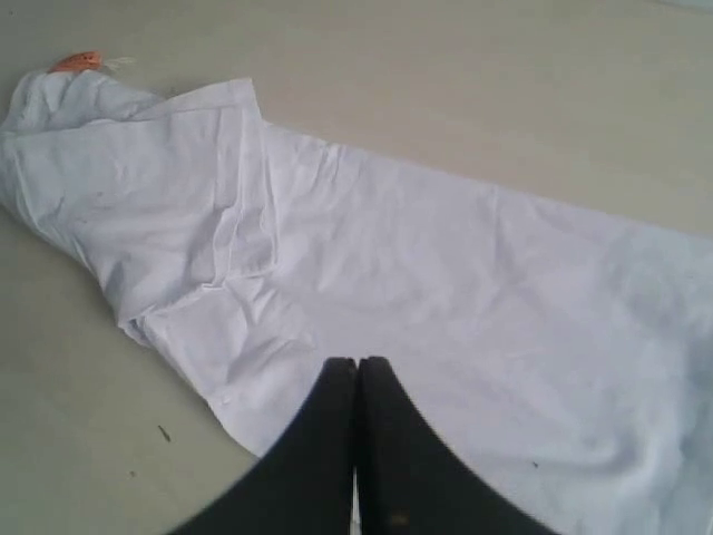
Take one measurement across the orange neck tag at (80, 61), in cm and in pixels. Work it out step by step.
True size ≈ 4.5 cm
Edges: (53, 65), (101, 59)
Apparent size = sqrt((101 - 53)^2 + (65 - 59)^2) = 48 px
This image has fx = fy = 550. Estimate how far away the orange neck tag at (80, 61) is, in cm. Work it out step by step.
Distance = focal length * true size / apparent size = 550 * 4.5 / 48 = 51.6 cm
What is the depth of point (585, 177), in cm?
40.5
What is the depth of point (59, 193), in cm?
45.4
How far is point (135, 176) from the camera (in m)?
0.45
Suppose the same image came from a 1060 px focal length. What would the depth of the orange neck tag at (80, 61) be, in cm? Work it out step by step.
Distance = focal length * true size / apparent size = 1060 * 4.5 / 48 = 99.4 cm
